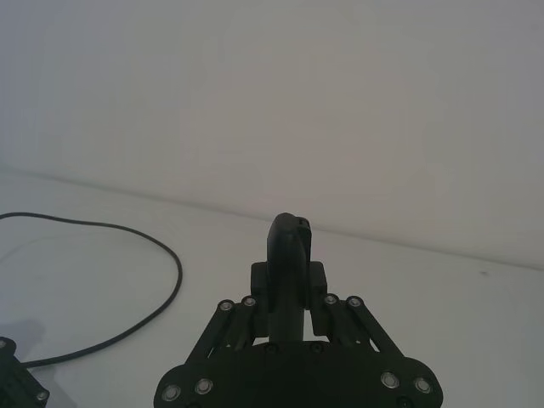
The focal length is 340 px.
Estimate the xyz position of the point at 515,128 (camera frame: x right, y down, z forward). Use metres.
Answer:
(0.263, -0.081, 0.354)

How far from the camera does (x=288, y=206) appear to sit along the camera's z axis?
18.30 inches

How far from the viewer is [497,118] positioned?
35.4cm

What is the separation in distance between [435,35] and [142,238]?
0.385 meters

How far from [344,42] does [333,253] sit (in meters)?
0.233

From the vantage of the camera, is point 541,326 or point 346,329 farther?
point 541,326

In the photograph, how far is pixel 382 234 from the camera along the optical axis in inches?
17.62

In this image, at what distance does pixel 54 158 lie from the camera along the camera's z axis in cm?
53.5

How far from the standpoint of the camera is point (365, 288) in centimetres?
33.4

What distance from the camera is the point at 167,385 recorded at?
0.098 metres

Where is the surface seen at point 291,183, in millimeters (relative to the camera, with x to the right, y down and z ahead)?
(29, -28, 448)

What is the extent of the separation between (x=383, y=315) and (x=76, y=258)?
1.040 feet

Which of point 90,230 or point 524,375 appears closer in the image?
point 524,375

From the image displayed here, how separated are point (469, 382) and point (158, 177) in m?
0.440

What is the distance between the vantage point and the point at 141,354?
257 millimetres

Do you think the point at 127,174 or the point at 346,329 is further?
the point at 127,174

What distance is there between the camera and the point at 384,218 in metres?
0.437

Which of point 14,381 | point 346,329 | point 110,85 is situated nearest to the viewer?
point 346,329

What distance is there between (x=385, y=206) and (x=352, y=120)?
121mm

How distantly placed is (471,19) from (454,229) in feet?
0.781

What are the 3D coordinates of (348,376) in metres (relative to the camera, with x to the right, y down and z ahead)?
(0.024, 0.052, 0.100)

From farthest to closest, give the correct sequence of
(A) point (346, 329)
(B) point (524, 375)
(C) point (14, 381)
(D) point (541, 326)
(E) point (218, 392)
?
(D) point (541, 326) > (B) point (524, 375) > (C) point (14, 381) > (A) point (346, 329) > (E) point (218, 392)

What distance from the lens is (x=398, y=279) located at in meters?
0.350
